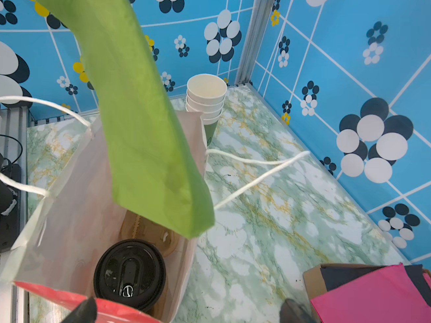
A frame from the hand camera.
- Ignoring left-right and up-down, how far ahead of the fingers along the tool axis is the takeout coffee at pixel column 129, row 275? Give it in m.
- 0.131 meters
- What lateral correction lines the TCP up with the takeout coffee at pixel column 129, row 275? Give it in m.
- left: 0.066 meters
